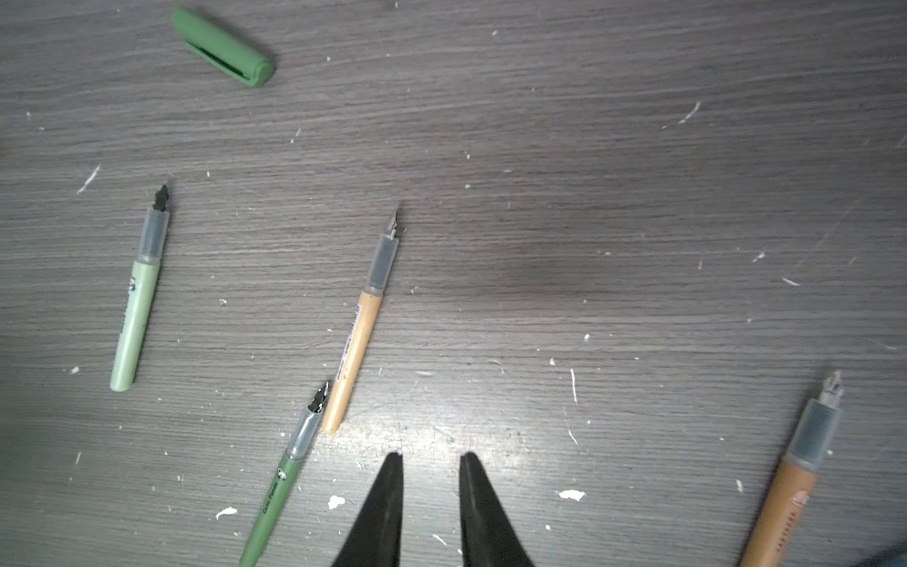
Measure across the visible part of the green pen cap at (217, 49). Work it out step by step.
Physical size: about 1.9 cm
Edge pixels: (210, 62), (228, 33)
Apparent size = sqrt((228 - 210)^2 + (62 - 33)^2) = 34 px
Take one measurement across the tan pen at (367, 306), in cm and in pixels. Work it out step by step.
Physical size: about 12.2 cm
Edge pixels: (329, 433), (396, 212)
Apparent size = sqrt((396 - 329)^2 + (433 - 212)^2) = 231 px
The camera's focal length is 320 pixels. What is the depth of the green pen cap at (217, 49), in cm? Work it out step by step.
Depth = focal length * physical size / apparent size = 320 * 1.9 / 34 = 17.9 cm
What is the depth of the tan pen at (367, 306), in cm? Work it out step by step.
Depth = focal length * physical size / apparent size = 320 * 12.2 / 231 = 16.9 cm
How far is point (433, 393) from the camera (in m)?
0.179
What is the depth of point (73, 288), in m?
0.207
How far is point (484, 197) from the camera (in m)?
0.168
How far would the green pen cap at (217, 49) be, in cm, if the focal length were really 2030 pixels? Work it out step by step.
Depth = focal length * physical size / apparent size = 2030 * 1.9 / 34 = 113.4 cm
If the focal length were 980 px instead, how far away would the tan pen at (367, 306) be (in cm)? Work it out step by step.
Depth = focal length * physical size / apparent size = 980 * 12.2 / 231 = 51.8 cm
